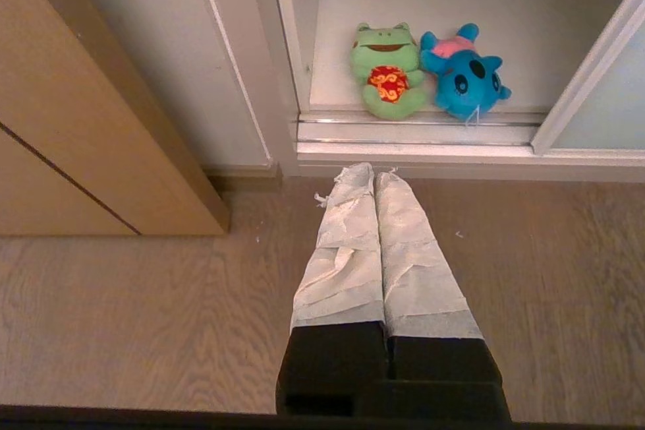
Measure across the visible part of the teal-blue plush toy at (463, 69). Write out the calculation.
Actual size ≈ 14.7 cm
Opposite edges: (451, 38), (481, 114)
Size in the image = √((481 - 451)² + (114 - 38)²) = 82 px
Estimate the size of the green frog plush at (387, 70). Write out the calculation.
Actual size ≈ 16.6 cm
Opposite edges: (378, 29), (398, 119)
Size in the image = √((398 - 378)² + (119 - 29)²) = 92 px
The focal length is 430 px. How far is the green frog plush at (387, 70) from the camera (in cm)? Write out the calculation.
Depth = focal length · actual size / size in the image = 430 · 16.6 / 92 = 77.6 cm
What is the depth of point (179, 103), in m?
0.598
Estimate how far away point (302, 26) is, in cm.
68.4
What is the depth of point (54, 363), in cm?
70.9
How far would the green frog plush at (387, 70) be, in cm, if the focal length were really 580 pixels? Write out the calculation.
Depth = focal length · actual size / size in the image = 580 · 16.6 / 92 = 104.7 cm
